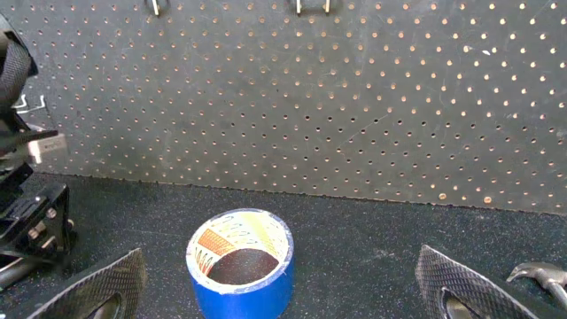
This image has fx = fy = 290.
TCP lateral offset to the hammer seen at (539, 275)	Right: 23 cm
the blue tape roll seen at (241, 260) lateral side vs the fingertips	Left
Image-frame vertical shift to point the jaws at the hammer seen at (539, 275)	Down
